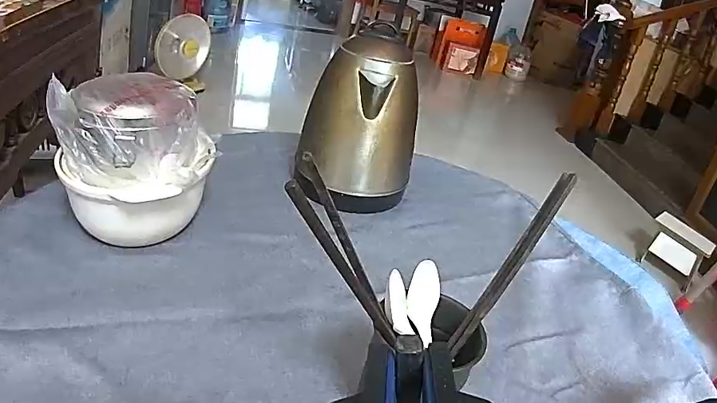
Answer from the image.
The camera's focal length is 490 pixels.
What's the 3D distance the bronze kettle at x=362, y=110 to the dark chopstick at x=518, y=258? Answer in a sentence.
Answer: The distance is about 0.301 m.
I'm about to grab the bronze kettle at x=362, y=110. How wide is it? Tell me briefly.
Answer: About 0.136 m across.
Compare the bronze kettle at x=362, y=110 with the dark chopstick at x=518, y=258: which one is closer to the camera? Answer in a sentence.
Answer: It's the dark chopstick.
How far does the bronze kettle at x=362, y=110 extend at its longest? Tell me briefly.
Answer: Roughly 0.239 m at its longest.
